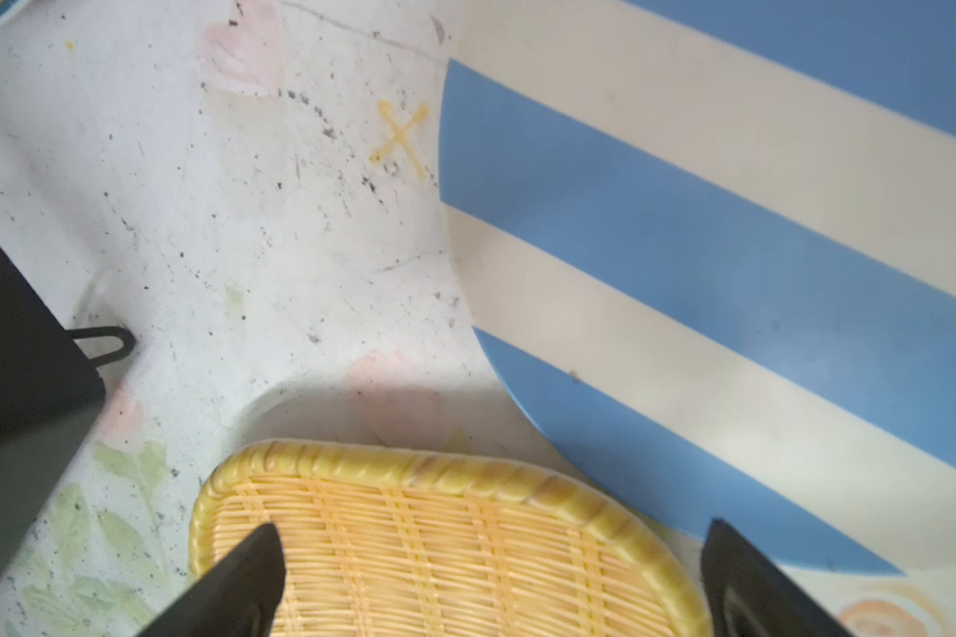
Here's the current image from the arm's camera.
Relative to the gripper, the blue-striped plate at 834,216 is on the right.
Measured along the approach axis, the fingertips are short of the blue-striped plate at 834,216 by 4.8 cm.
